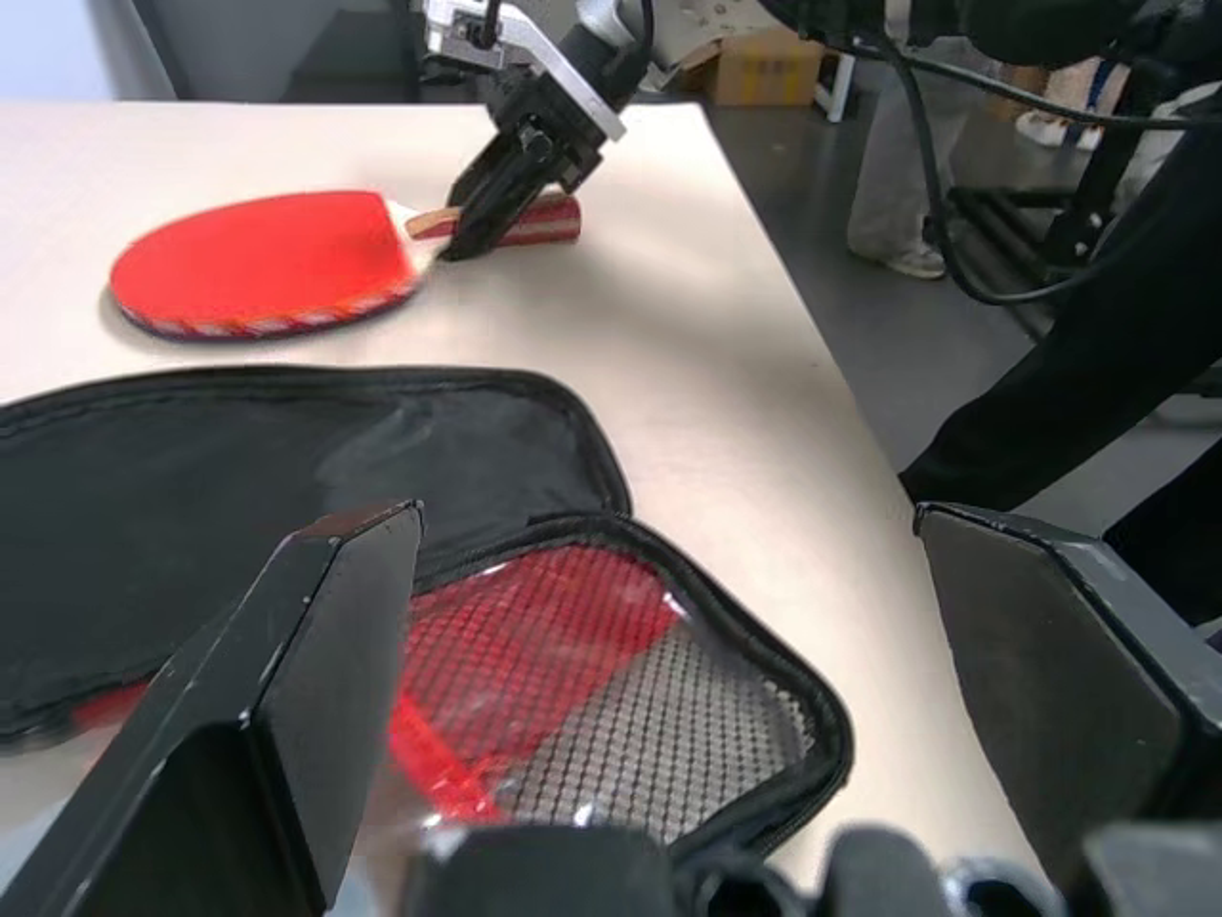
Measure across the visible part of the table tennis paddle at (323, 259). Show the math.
Real size ≈ 17.2 cm
Edge pixels: (111, 290), (446, 242)
Size in pixels = √((446 − 111)² + (290 − 242)²) = 338 px
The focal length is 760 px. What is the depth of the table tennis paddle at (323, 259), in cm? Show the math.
Depth = focal length × real size / size in pixels = 760 × 17.2 / 338 = 38.7 cm
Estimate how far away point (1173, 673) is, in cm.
6.2
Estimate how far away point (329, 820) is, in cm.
6.9
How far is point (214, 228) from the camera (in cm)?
43.3
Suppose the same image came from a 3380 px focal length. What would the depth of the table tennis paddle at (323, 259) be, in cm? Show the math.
Depth = focal length × real size / size in pixels = 3380 × 17.2 / 338 = 172.0 cm
